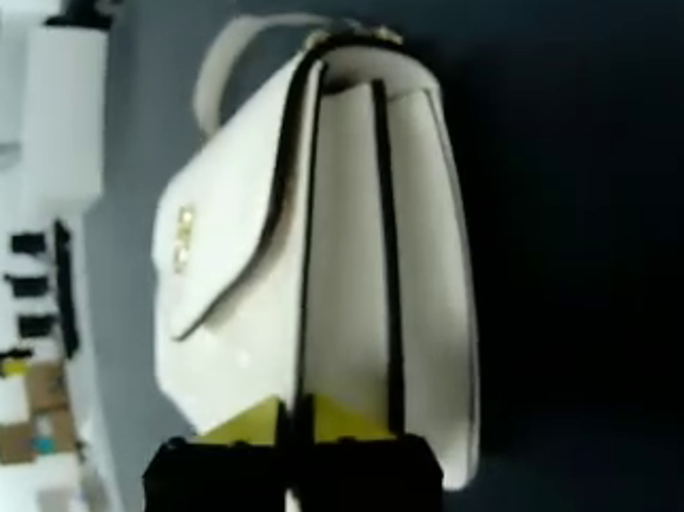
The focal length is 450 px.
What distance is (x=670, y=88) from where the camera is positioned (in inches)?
3.72

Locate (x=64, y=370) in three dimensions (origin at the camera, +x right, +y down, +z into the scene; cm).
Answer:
(-182.0, 80.5, 254.2)

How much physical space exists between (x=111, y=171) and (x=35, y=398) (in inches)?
104.50

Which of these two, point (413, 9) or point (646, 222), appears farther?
point (413, 9)

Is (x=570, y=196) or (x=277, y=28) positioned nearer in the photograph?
(x=570, y=196)

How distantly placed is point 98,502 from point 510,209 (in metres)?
3.157

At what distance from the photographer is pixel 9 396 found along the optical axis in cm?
229.1

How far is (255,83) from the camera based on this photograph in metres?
0.259

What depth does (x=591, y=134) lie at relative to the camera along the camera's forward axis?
116 millimetres

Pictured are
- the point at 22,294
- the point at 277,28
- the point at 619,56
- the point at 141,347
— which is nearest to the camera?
the point at 619,56

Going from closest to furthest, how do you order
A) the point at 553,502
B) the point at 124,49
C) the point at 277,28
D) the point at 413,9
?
the point at 553,502
the point at 413,9
the point at 277,28
the point at 124,49

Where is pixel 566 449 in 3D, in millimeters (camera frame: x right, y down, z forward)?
(75, 64, 126)

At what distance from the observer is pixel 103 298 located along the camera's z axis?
28.07 inches

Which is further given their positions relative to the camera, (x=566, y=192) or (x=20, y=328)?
(x=20, y=328)

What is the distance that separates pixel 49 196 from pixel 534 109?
73.8 centimetres

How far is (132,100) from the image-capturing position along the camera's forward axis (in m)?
0.505

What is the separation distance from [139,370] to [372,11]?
0.515 metres

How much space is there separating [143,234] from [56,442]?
2.885 meters

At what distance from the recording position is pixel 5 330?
2.367 meters

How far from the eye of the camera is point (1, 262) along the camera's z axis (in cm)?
237.6

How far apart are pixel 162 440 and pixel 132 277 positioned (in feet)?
0.678

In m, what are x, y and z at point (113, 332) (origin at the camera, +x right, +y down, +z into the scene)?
(-0.366, 0.130, 0.661)

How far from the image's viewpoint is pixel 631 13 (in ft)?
0.322
